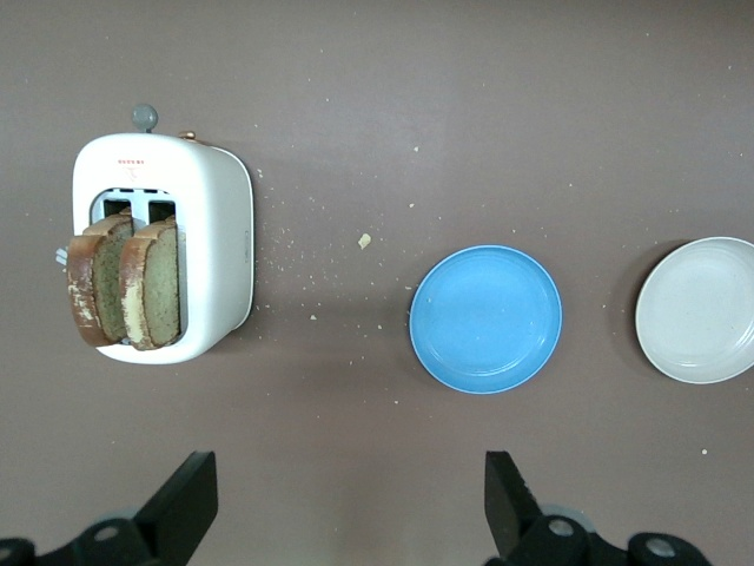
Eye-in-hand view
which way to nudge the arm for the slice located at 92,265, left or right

left

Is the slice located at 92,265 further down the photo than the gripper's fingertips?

no

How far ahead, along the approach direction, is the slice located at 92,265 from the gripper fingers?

207 millimetres

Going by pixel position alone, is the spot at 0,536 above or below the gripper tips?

below

